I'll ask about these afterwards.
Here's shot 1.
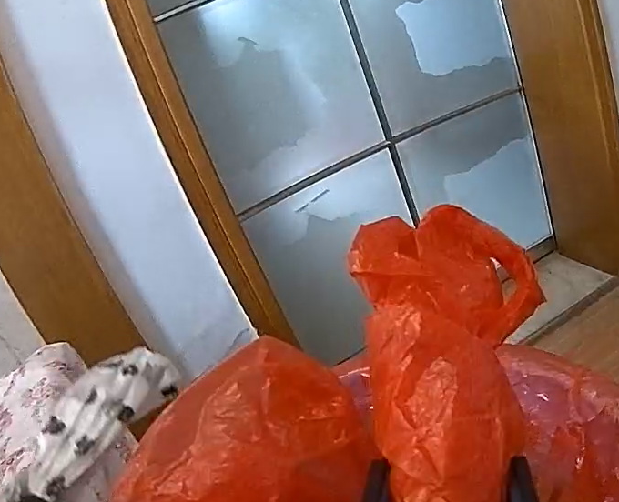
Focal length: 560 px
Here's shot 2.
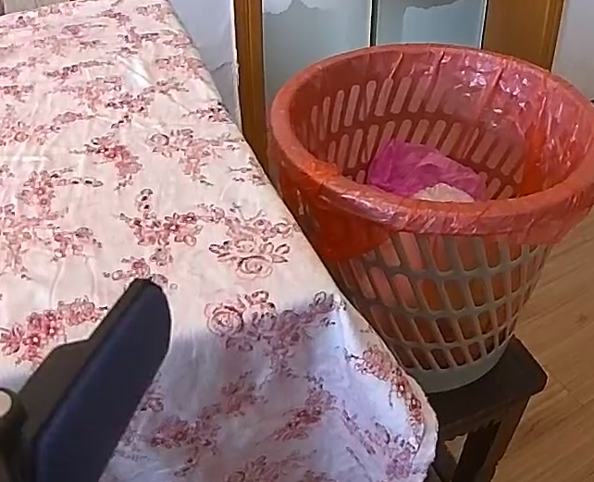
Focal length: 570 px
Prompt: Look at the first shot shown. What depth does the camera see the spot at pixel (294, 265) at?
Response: about 1.43 meters

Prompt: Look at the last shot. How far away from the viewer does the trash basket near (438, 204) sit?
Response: about 0.35 meters

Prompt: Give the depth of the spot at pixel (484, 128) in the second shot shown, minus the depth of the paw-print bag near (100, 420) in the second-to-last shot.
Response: 0.40 meters

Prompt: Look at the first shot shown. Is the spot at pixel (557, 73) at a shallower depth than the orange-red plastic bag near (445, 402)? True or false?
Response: false

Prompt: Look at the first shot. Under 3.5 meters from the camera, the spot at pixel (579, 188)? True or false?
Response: true

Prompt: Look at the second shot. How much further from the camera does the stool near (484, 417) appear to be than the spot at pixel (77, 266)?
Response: about 0.27 meters

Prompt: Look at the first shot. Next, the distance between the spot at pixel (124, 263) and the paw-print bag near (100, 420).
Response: about 0.86 meters

